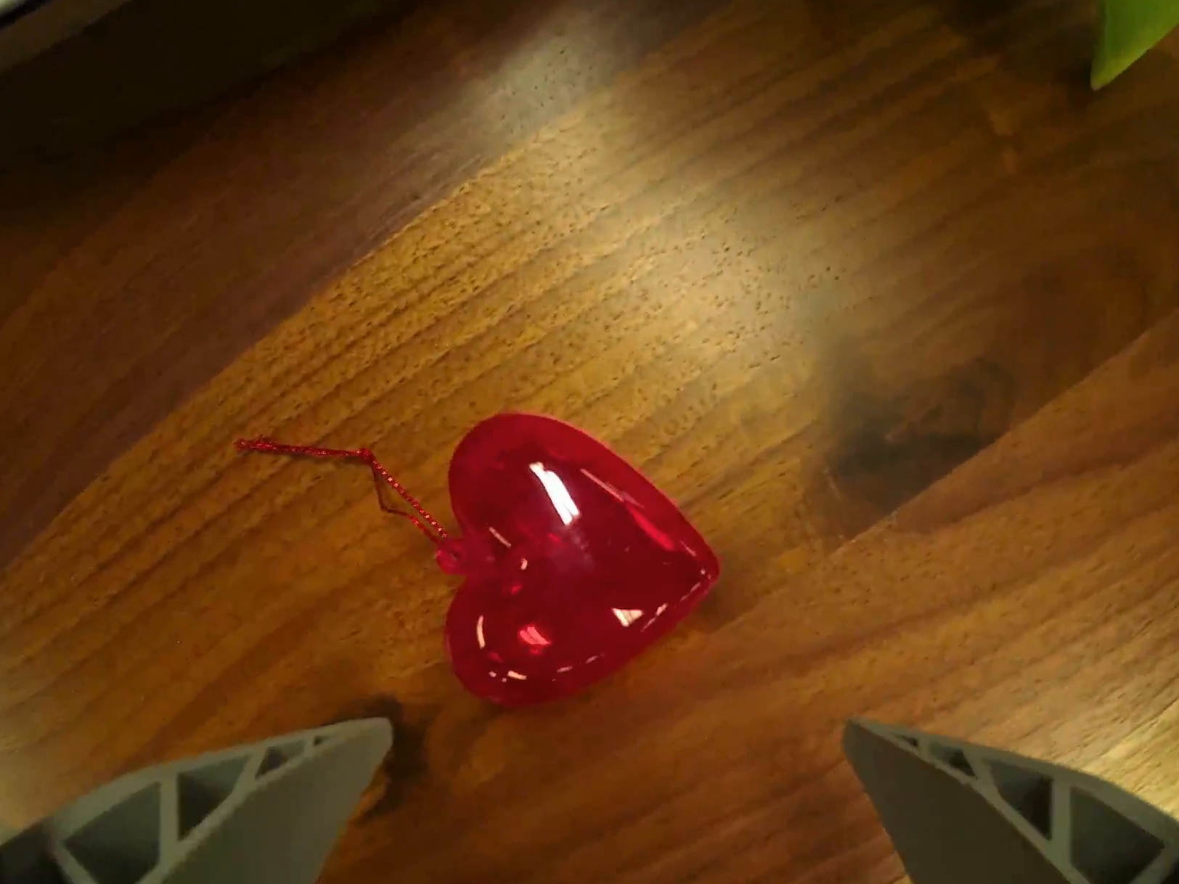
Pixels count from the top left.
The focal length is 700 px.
How far off is the red heart from whoever took this picture (metres)?
The range from the camera to the red heart is 0.161m.
The red heart — how wide is it in reality (metres)?
To grasp the red heart, the gripper must open about 0.061m.
